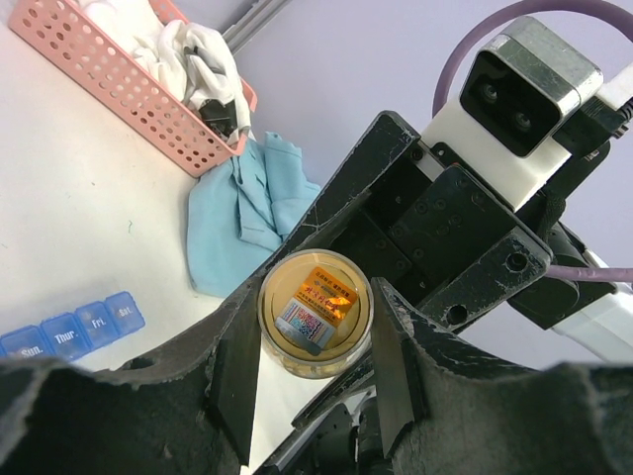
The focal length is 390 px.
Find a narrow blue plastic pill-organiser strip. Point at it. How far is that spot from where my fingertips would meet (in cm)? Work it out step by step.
Where the fingertips would meet: pixel (316, 286), depth: about 14.9 cm
Narrow blue plastic pill-organiser strip: pixel (69, 335), depth: about 31.0 cm
Forward = object depth - fingertip depth = 31.0 - 14.9 = 16.1 cm
Right of the fingertips: about -20.3 cm
Down from the fingertips: about 6.1 cm
Total distance = sqrt(forward^2 + right^2 + down^2) = sqrt(16.1^2 + (-20.3)^2 + 6.1^2) = 26.6 cm
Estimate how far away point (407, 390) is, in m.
0.086
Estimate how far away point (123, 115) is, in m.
0.494
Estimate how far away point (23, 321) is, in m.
0.308
